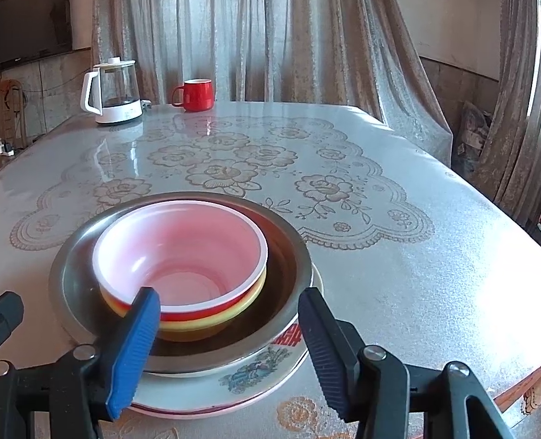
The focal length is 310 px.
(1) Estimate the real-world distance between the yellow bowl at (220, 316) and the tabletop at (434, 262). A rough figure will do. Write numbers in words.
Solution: twenty-seven centimetres
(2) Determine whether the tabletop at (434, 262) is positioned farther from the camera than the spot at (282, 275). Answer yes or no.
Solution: yes
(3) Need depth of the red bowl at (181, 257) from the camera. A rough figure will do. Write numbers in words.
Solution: twenty-four centimetres
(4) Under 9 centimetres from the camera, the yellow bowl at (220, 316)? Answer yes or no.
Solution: no
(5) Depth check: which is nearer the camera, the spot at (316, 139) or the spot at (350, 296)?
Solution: the spot at (350, 296)
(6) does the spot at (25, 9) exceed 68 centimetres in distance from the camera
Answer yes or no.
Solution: yes
